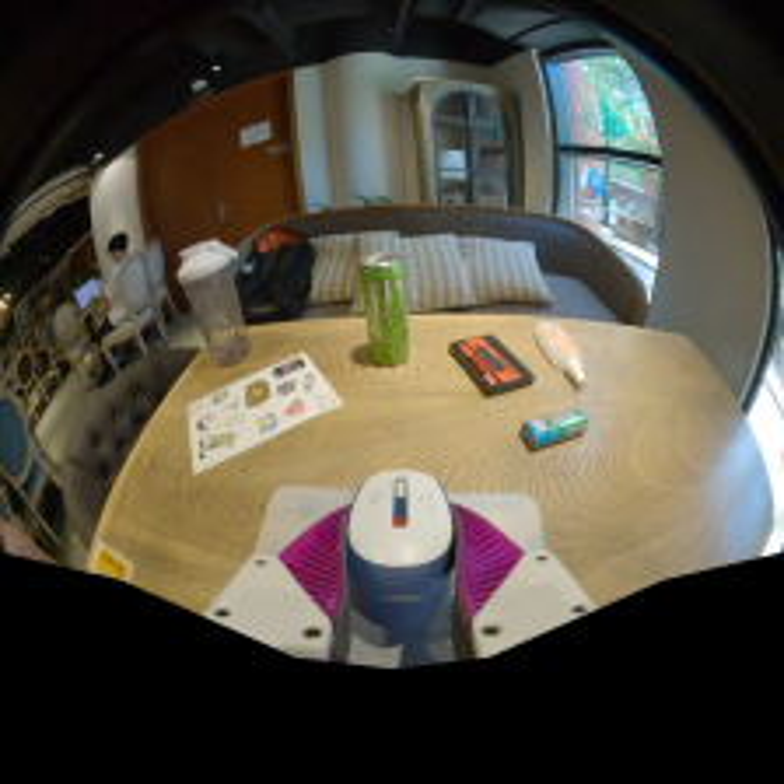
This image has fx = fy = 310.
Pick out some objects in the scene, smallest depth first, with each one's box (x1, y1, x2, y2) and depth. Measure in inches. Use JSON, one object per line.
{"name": "green and blue packet", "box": [522, 410, 588, 452], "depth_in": 11.8}
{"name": "green can", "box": [360, 252, 410, 364], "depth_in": 13.9}
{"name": "clear plastic cup", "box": [178, 242, 248, 368], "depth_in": 14.3}
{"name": "sticker sheet", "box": [189, 354, 343, 476], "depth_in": 15.2}
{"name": "black and red cassette", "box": [448, 336, 536, 396], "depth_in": 16.0}
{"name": "white glue bottle", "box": [536, 322, 584, 388], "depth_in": 17.2}
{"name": "striped pillow", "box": [458, 238, 553, 304], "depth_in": 41.6}
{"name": "striped pillow", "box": [399, 234, 480, 312], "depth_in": 42.4}
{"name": "black backpack", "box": [238, 242, 315, 326], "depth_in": 43.3}
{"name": "striped pillow", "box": [308, 231, 399, 304], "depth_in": 45.9}
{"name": "white chair", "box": [147, 238, 178, 318], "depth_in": 87.2}

